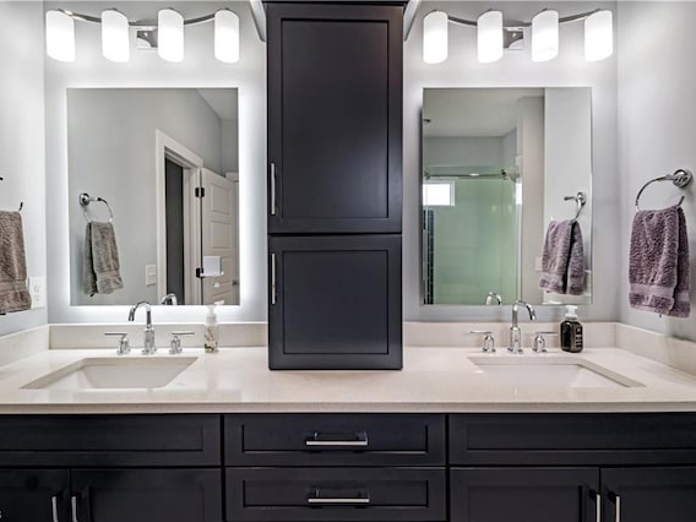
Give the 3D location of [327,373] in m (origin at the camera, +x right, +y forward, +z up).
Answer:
(-0.07, 1.52, -0.38)

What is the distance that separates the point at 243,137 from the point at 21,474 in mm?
1395

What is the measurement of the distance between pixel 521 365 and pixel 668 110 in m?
1.07

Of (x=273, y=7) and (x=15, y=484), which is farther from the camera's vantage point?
(x=273, y=7)

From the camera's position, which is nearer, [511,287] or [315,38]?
[315,38]

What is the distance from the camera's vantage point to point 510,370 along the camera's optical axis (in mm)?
1742

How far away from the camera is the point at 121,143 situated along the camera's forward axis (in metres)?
1.89

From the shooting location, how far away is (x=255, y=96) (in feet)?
6.28

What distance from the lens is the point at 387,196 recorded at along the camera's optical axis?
5.09ft

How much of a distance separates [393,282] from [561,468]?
733mm

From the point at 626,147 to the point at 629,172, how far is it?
10 cm

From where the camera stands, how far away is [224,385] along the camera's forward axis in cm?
139

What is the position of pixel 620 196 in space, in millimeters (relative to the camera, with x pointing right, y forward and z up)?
(1153, 1914, 272)

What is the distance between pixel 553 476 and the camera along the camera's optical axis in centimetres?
127

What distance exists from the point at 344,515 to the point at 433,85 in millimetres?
1655

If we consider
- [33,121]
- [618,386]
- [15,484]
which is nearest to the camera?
[15,484]

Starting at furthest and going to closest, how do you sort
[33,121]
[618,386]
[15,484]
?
[33,121], [618,386], [15,484]

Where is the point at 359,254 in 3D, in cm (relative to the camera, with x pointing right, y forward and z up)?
(4, 156, 2)

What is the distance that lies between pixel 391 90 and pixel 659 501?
149cm

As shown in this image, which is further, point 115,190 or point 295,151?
point 115,190

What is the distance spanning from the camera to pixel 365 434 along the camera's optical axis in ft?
4.16

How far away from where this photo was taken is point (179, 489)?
1259mm

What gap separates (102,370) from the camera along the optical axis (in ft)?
5.65
